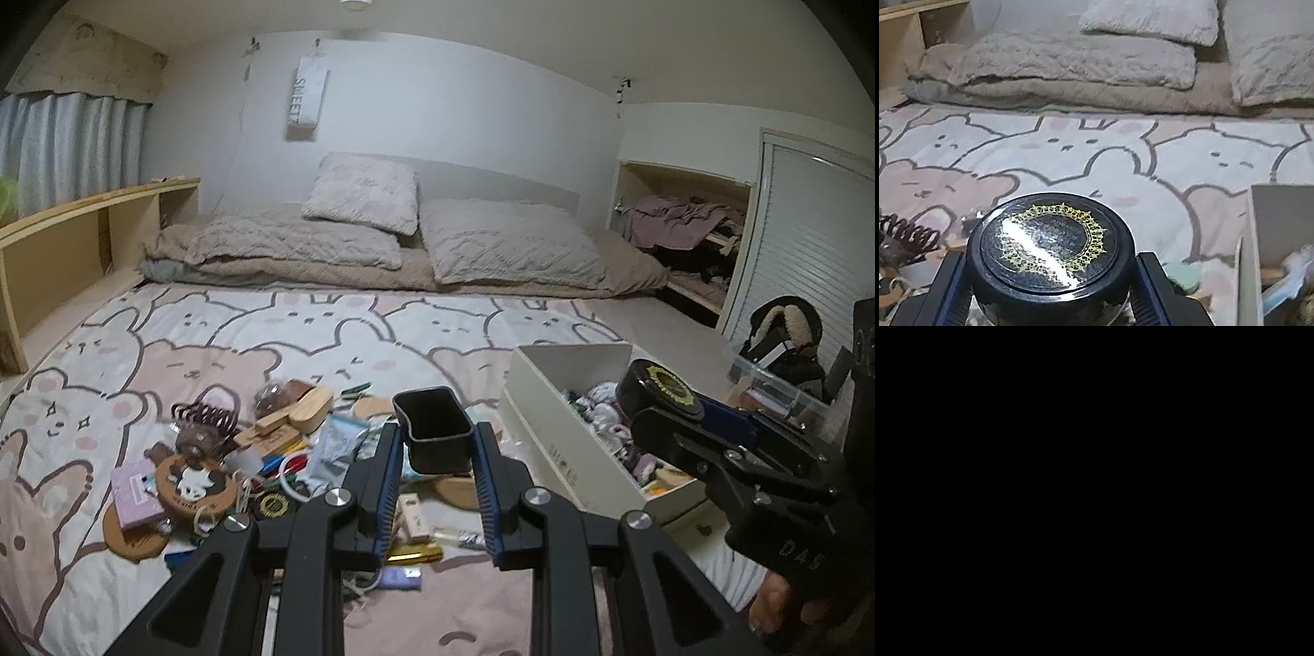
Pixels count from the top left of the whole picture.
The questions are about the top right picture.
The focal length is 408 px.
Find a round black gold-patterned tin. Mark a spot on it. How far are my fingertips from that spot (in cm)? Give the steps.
Where the fingertips would meet: at (1055, 270), depth ≈ 12.9 cm
Round black gold-patterned tin: at (1049, 265), depth ≈ 10.4 cm
Forward = object depth - fingertip depth = 10.4 - 12.9 = -2.5 cm
Right of the fingertips ≈ -0.2 cm
Down from the fingertips ≈ -0.9 cm
Straight-line distance = sqrt(forward^2 + right^2 + down^2) = sqrt((-2.5)^2 + (-0.2)^2 + (-0.9)^2) = 2.7 cm
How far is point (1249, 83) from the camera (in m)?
0.879
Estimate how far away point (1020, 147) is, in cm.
85.9
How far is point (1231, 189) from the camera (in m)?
0.603
